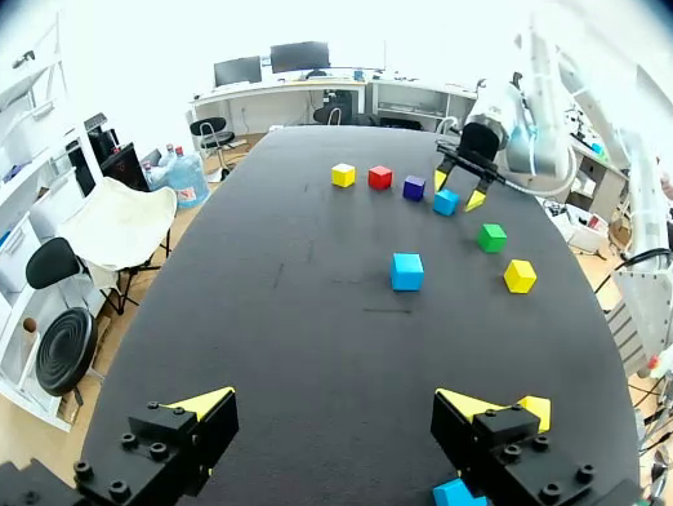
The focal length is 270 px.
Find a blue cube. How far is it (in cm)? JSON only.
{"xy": [405, 271], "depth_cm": 28.1}
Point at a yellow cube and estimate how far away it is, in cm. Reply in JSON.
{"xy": [520, 275], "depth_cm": 27.5}
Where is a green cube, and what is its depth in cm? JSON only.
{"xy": [491, 236], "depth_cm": 32.2}
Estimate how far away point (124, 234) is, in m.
1.008
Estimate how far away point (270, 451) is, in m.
0.195
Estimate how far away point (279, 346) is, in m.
0.260
